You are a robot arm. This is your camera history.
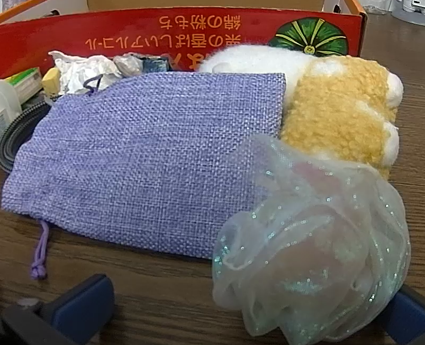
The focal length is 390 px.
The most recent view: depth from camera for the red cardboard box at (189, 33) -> 27.5 centimetres
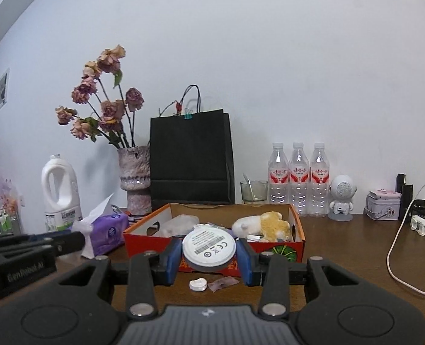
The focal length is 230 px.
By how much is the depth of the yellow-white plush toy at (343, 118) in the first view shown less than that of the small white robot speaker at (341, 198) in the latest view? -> 41.4 centimetres
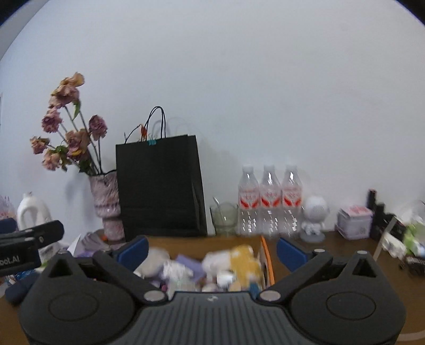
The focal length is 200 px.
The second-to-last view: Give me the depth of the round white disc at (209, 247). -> 12.7 centimetres
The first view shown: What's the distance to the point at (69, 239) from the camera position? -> 18.4 centimetres
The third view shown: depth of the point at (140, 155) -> 53.8 centimetres
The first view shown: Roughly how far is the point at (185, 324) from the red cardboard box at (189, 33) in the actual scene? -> 20.7 centimetres
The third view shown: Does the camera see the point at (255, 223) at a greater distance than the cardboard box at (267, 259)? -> yes
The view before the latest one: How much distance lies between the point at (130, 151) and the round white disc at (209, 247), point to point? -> 65.5 centimetres
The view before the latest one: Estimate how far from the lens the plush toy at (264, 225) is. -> 47.8 centimetres
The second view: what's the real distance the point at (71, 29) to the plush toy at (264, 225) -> 139.2 centimetres
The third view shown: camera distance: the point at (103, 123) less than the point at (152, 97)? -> yes
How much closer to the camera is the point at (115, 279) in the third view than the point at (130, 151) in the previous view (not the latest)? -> 65.1 centimetres
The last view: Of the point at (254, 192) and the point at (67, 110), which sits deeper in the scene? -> the point at (67, 110)
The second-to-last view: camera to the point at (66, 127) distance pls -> 97.8 centimetres
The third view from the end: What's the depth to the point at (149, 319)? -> 14.8 centimetres
